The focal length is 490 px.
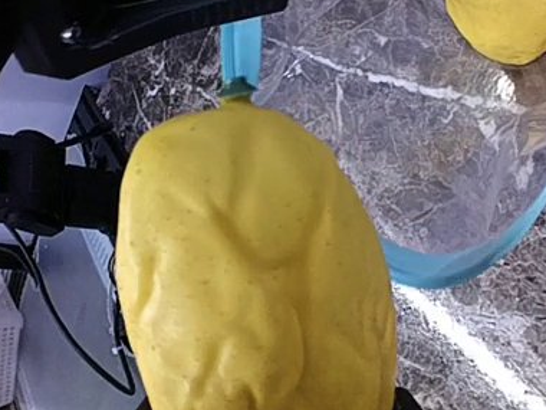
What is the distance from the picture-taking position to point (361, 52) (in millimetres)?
302

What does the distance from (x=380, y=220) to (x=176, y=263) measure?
0.23 meters

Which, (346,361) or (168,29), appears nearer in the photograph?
(346,361)

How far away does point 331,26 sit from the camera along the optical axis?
32.1 cm

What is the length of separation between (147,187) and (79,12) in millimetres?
82

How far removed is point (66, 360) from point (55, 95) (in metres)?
0.35

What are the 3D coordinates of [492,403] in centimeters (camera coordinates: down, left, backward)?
(10.3, -11.0, -22.0)

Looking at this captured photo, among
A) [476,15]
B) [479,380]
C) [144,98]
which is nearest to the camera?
[476,15]

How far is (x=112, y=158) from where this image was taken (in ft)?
1.70

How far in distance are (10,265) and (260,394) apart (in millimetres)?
735

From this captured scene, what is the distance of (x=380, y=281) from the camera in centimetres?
8.1

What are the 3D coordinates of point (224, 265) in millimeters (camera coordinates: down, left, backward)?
(9, 7, -69)

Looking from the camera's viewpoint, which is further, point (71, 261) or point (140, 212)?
point (71, 261)

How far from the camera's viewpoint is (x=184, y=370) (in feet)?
0.23

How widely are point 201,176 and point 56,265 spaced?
2.078 feet

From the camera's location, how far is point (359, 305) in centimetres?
7.7

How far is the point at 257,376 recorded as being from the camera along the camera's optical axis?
2.76 inches

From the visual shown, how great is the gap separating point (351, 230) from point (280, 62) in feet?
0.97

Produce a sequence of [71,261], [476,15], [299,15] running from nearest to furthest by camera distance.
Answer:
[476,15], [299,15], [71,261]

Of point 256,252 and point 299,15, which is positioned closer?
point 256,252

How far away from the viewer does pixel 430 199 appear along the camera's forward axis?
0.850 feet

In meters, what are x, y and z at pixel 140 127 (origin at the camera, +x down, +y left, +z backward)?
(-0.080, 0.139, -0.497)

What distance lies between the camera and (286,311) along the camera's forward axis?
71mm
